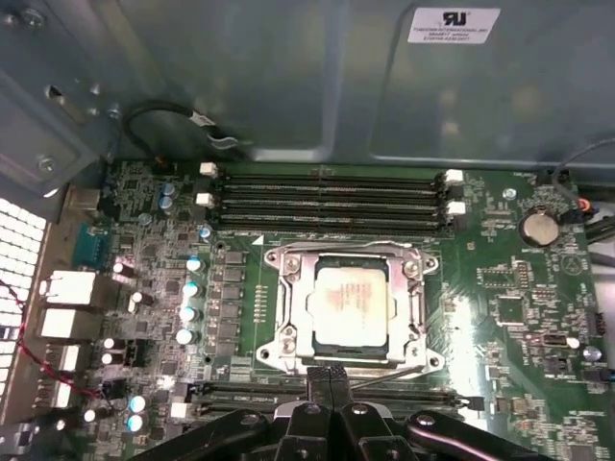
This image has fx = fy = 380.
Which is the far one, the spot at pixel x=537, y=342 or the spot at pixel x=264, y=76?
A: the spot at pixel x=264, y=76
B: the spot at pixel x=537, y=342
B: the spot at pixel x=537, y=342
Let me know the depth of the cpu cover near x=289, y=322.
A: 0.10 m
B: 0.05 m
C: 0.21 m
C: 0.21 m
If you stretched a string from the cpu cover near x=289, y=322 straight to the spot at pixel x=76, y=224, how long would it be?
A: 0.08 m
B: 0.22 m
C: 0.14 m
C: 0.14 m
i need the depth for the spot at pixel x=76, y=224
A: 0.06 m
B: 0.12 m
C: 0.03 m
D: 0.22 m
D: 0.22 m
